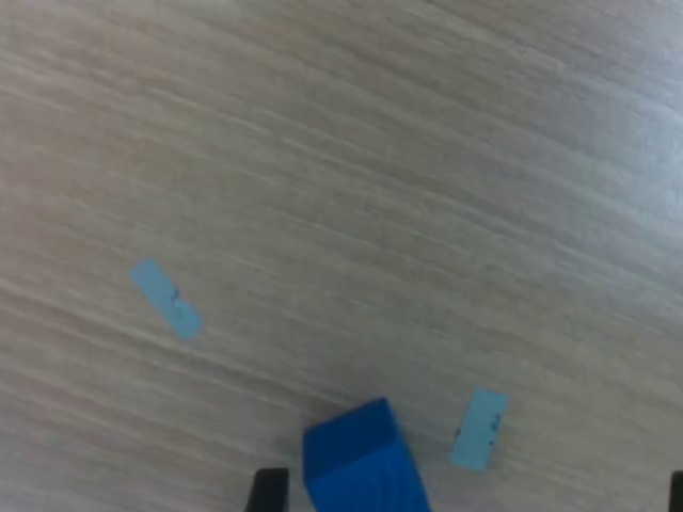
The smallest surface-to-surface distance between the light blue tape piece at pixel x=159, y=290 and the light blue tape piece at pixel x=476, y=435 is 77 mm.
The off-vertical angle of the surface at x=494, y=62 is 90 deg.
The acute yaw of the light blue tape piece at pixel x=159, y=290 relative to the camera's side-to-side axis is 55 deg.
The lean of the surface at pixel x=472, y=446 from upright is 90 deg.
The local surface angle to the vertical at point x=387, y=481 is 82 deg.
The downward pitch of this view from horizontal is 78 deg.
